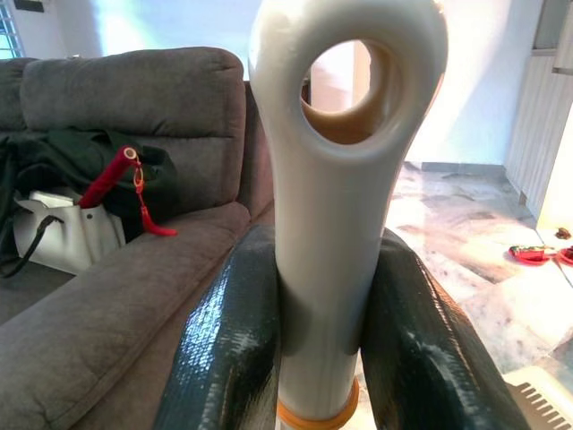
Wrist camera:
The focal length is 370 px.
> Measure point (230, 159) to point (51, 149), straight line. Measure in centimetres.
40.6 centimetres.
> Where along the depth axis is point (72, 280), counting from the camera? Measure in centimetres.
68.1 centimetres.
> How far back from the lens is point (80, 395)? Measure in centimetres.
48.4 centimetres.
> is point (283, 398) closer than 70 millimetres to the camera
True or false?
False.
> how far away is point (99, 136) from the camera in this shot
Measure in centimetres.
89.9 centimetres.
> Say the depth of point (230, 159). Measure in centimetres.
94.4 centimetres.
